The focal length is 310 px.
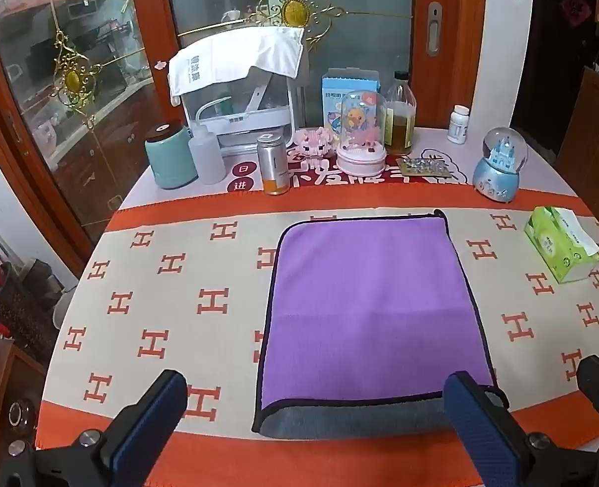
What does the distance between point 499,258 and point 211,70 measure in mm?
658

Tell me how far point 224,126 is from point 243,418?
1.934ft

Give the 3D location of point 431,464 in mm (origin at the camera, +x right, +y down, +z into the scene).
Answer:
(143, 232, 242)

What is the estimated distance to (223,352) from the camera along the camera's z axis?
36.7 centimetres

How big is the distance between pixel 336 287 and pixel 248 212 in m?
0.23

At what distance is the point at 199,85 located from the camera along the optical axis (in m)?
0.57

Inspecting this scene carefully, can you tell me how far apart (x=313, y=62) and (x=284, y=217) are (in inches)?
19.07

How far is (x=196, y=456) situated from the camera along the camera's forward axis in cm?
27.1

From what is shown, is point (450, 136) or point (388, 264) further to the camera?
point (450, 136)

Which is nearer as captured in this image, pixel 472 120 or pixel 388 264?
pixel 388 264

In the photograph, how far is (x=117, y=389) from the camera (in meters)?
0.33

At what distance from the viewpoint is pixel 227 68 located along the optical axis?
54.7cm

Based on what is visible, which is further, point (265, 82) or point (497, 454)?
point (265, 82)

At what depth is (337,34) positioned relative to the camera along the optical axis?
661mm

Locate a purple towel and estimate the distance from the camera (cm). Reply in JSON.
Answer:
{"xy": [372, 307], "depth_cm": 38.9}

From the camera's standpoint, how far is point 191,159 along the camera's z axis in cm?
63.4

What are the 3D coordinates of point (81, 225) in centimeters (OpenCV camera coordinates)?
(-97.2, -11.7, 111.6)

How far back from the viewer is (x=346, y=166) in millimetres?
618
